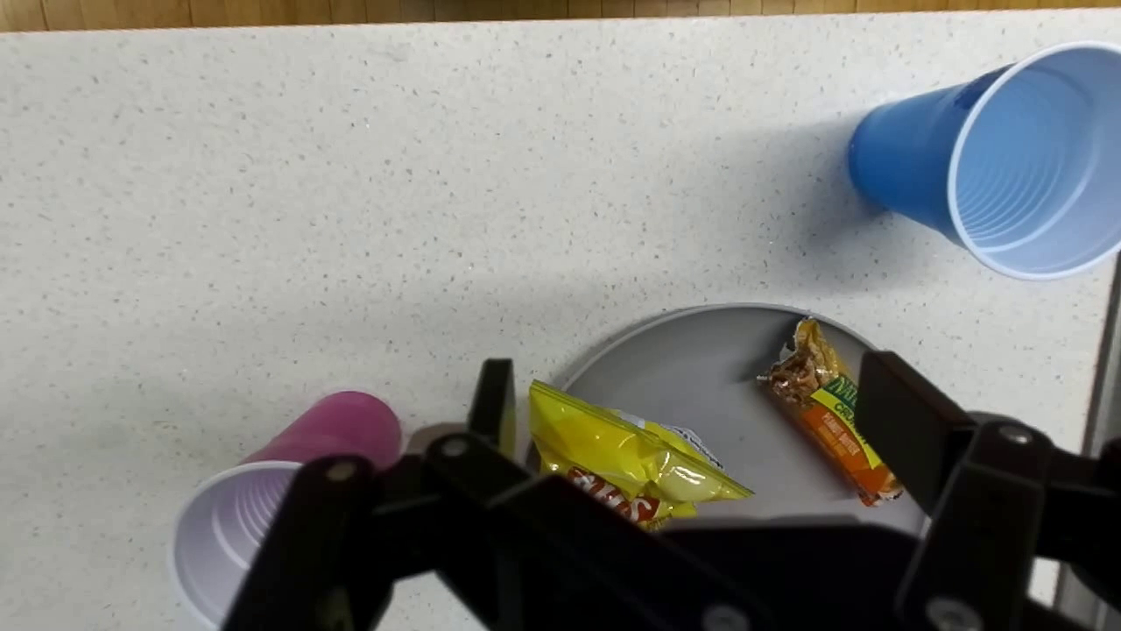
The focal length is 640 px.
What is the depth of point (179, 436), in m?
0.372
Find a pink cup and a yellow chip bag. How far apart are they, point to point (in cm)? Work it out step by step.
Pink cup: pixel (348, 426), depth ≈ 31.8 cm
Yellow chip bag: pixel (640, 463), depth ≈ 33.2 cm
Gap across the image ≈ 14.9 cm
Depth gap = 33.2 - 31.8 = 1.4 cm
Distance = sqrt(gap across the image^2 + depth gap^2) = sqrt(14.9^2 + 1.4^2) = 15.0 cm
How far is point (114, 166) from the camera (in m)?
0.332
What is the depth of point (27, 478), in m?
0.371
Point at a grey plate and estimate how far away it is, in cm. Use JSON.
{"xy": [675, 373], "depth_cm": 38.3}
